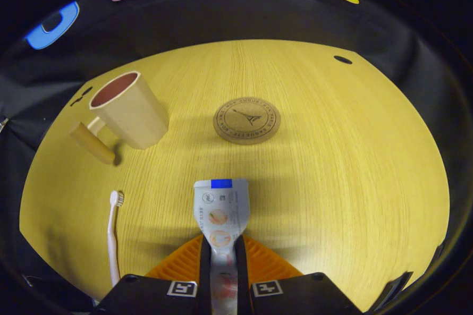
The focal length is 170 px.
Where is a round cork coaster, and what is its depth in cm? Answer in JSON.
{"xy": [247, 119], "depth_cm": 20.8}
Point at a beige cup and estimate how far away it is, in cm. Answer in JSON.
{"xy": [125, 104], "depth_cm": 15.7}
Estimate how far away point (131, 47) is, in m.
0.373
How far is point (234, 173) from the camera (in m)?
0.175
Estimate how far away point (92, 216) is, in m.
0.181
